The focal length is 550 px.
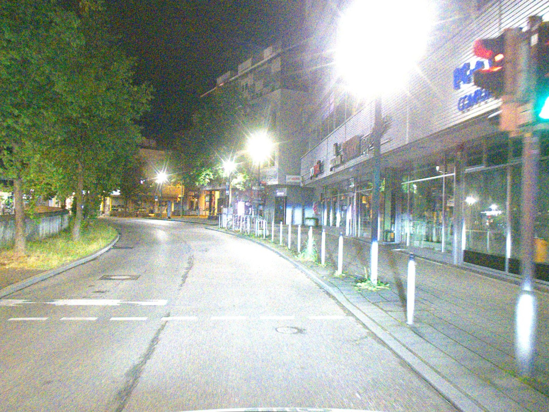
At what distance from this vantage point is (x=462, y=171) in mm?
15197

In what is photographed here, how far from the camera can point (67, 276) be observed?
12164 mm

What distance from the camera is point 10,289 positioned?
32.1 ft

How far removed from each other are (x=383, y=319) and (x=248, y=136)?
38.8 meters

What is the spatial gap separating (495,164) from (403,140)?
98.2 inches

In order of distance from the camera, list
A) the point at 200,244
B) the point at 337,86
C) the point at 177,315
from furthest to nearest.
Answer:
the point at 337,86, the point at 200,244, the point at 177,315

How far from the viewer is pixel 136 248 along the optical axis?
21.2m

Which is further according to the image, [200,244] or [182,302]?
[200,244]

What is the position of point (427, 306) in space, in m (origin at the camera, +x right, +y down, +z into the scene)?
(2.34, 1.47, 8.58)

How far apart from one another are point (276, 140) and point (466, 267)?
3390 cm

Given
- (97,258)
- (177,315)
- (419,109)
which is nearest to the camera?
(177,315)

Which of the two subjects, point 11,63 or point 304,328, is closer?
point 304,328

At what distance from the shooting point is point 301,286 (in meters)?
11.1

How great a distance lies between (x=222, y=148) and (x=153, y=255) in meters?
34.6

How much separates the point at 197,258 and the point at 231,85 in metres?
33.1

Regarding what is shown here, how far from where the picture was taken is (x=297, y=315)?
801 centimetres

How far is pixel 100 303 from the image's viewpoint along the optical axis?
29.4ft

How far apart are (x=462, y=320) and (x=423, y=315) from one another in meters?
0.60

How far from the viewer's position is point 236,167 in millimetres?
46399

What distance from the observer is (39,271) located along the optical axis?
12414mm

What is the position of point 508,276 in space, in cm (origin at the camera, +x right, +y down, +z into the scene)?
(520, 150, 1247)

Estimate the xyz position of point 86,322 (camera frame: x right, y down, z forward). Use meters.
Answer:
(-2.56, 1.51, 7.48)

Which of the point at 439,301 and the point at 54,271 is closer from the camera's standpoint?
the point at 439,301
